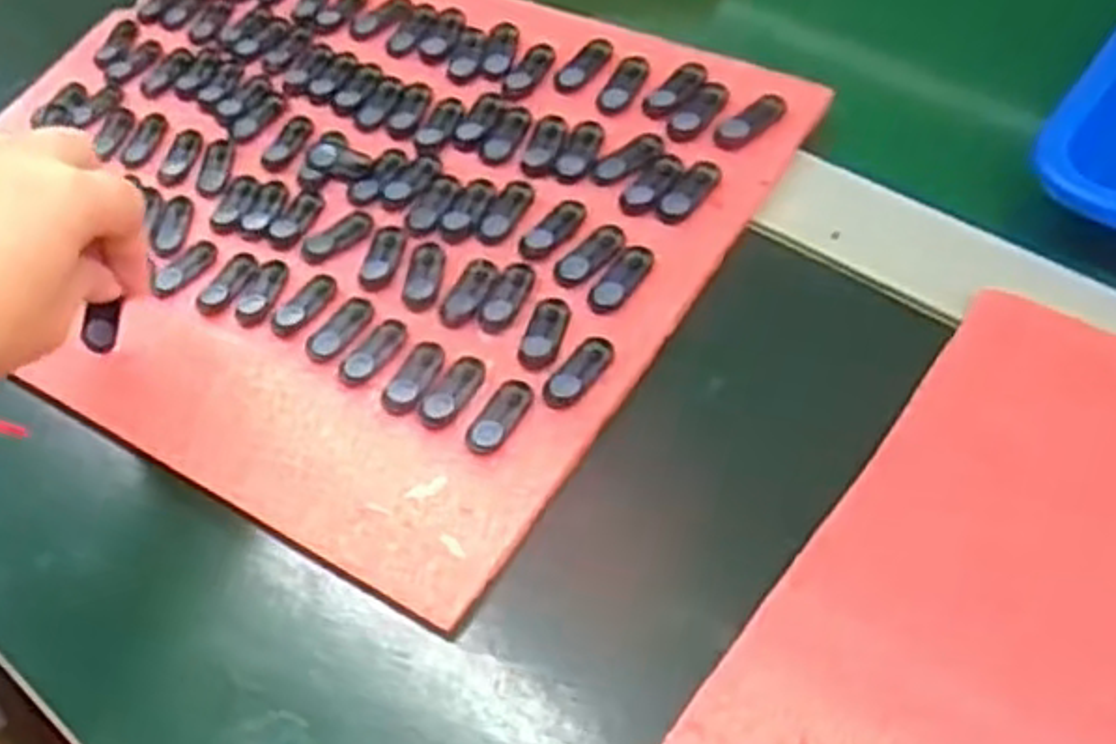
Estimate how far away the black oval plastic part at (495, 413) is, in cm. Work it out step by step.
Edge pixels: (525, 383), (473, 453)
Actual size: about 3.0 cm
Size in the image = sqrt((525 - 473)^2 + (453 - 383)^2) = 87 px
Focal length: about 1140 px
Depth = focal length * actual size / size in the image = 1140 * 3.0 / 87 = 39.3 cm
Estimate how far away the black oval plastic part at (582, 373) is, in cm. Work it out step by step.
Edge pixels: (608, 342), (549, 405)
Actual size: about 3.0 cm
Size in the image = sqrt((608 - 549)^2 + (405 - 342)^2) = 86 px
Depth = focal length * actual size / size in the image = 1140 * 3.0 / 86 = 39.8 cm
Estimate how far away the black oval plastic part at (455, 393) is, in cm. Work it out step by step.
Edge pixels: (478, 360), (424, 424)
Actual size: about 3.0 cm
Size in the image = sqrt((478 - 424)^2 + (424 - 360)^2) = 84 px
Depth = focal length * actual size / size in the image = 1140 * 3.0 / 84 = 40.7 cm
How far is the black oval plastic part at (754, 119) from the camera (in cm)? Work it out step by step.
Edge pixels: (716, 144), (784, 101)
Actual size: about 3.1 cm
Size in the image = sqrt((784 - 716)^2 + (144 - 101)^2) = 80 px
Depth = focal length * actual size / size in the image = 1140 * 3.1 / 80 = 44.2 cm
